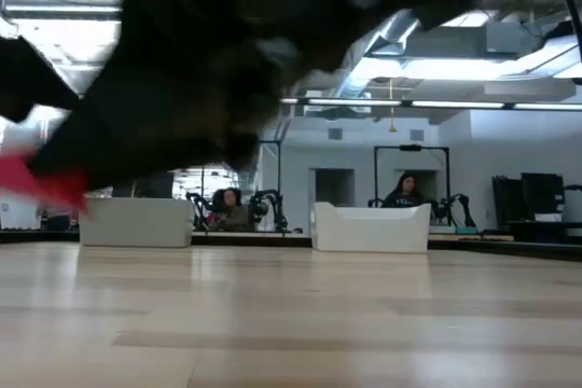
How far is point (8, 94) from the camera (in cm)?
25.0
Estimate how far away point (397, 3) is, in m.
0.160
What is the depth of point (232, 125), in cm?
22.2
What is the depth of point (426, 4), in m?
0.188
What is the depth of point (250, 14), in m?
0.087
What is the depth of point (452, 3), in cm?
17.6
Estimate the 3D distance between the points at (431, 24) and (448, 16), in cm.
1.1
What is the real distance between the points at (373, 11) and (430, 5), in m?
0.058
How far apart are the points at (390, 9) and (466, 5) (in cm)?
4.3
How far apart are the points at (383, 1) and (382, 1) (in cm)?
0.0
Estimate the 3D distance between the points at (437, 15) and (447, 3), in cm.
0.9
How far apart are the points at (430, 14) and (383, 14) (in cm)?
5.0
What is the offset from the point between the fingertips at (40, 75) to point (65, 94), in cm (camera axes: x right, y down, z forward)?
-0.1, 0.2, 3.1
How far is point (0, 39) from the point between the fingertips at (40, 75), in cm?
3.4
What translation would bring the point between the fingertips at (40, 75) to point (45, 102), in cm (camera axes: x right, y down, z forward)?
-1.5, 0.8, 3.2
